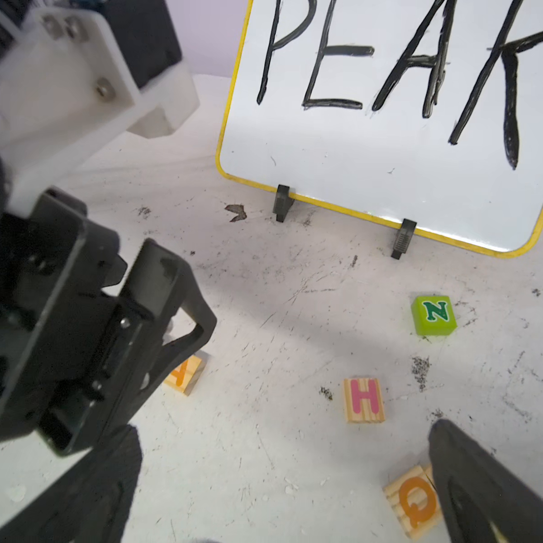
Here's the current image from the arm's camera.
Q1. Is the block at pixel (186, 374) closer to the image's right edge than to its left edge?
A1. no

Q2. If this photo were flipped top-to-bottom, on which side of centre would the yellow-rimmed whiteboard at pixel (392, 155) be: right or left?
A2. right

